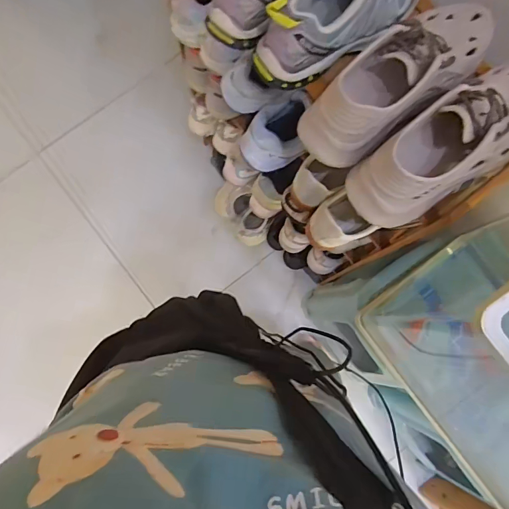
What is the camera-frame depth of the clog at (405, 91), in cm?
49.3
